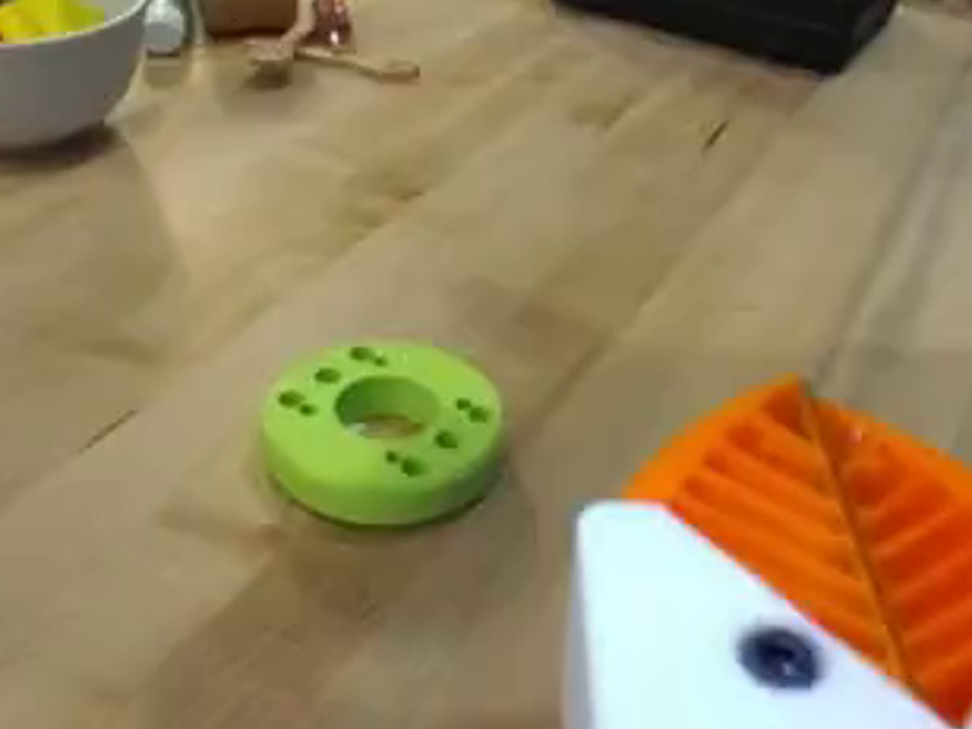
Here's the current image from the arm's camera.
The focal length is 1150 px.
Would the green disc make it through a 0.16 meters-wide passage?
Yes
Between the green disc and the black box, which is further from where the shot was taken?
black box
